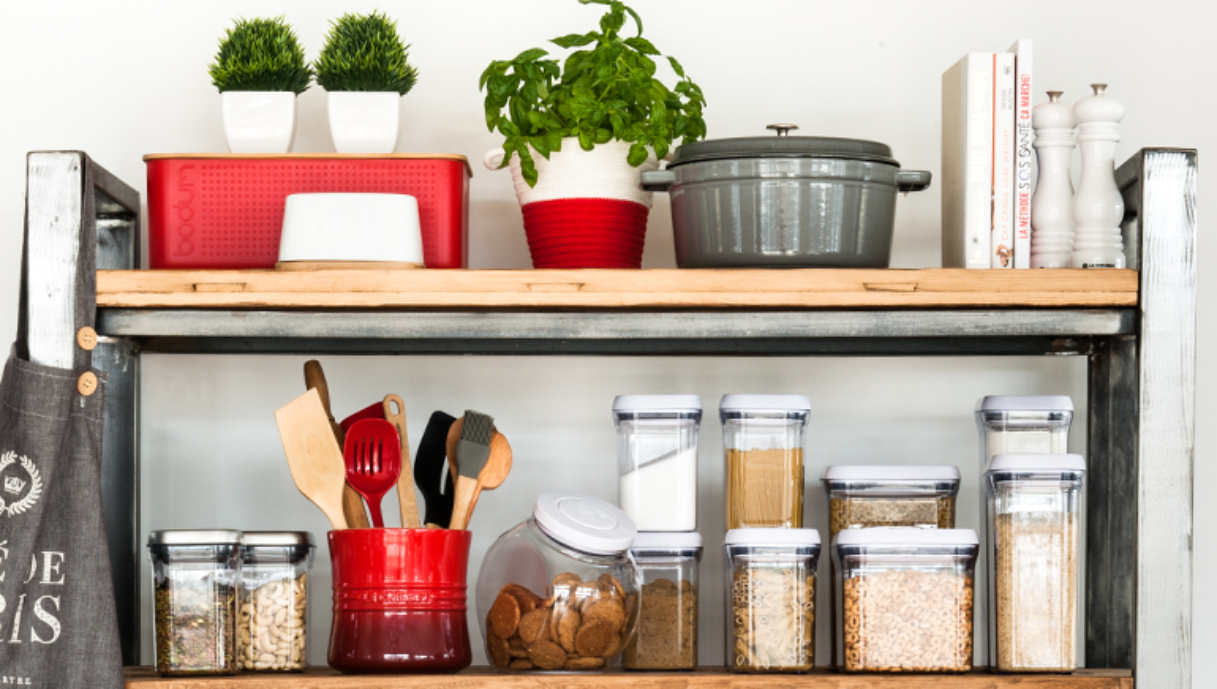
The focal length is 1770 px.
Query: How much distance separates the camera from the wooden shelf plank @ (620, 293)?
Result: 6.3 ft
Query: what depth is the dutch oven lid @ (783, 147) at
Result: 6.3 ft
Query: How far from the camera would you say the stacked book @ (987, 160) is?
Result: 6.5 ft
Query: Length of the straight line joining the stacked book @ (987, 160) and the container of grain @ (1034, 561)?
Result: 1.5 ft
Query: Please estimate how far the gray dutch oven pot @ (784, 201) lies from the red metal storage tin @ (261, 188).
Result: 2.0 ft
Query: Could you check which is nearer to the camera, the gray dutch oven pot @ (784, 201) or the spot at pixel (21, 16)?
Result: the gray dutch oven pot @ (784, 201)
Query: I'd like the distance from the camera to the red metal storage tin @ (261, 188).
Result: 6.7 ft
